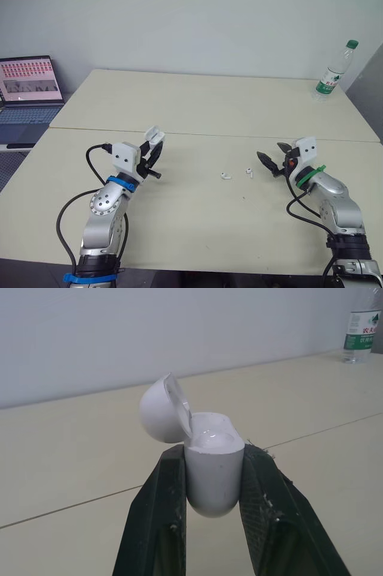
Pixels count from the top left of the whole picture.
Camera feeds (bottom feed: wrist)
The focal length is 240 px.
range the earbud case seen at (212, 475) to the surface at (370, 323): 30 in
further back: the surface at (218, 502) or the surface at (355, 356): The surface at (355, 356)
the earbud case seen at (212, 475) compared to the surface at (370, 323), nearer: The earbud case seen at (212, 475)
